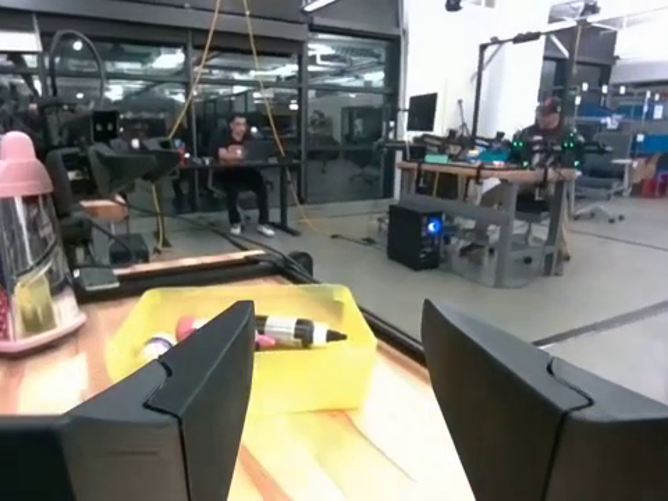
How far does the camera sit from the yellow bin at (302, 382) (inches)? around 16.8 inches
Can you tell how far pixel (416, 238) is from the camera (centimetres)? around 398.8 centimetres
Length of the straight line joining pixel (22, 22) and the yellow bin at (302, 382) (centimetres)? around 450.5 centimetres
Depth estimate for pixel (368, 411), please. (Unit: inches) around 17.5 inches
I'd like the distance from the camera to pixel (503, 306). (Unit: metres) around 3.230 metres
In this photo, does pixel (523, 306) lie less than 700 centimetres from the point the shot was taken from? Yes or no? yes
